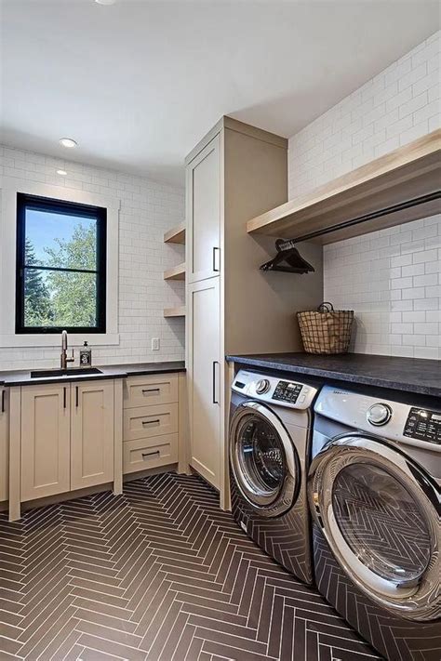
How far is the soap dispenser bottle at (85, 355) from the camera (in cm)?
306.4
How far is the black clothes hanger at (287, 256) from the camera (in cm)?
233.6
